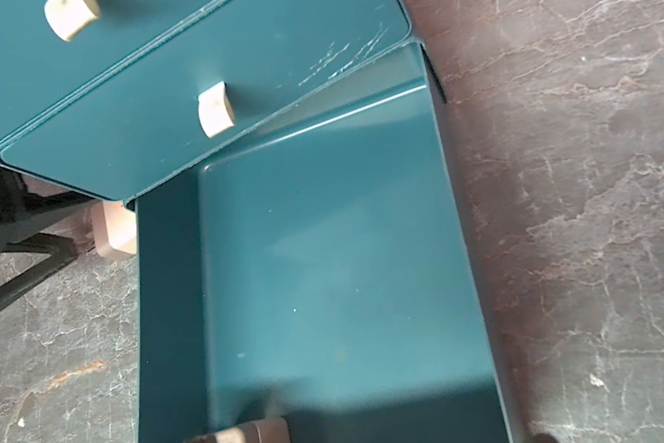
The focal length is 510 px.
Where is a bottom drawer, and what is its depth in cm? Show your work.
Pixel: (311, 314)
Opposite edges: (141, 291), (469, 260)
Size in the image = √((469 − 141)² + (291 − 260)²) = 329 px
Real size ≈ 19.0 cm
Distance from the camera = focal length × real size / size in the image = 510 × 19.0 / 329 = 29.5 cm
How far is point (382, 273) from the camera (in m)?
0.29
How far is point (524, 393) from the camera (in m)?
0.25
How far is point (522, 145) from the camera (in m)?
0.29
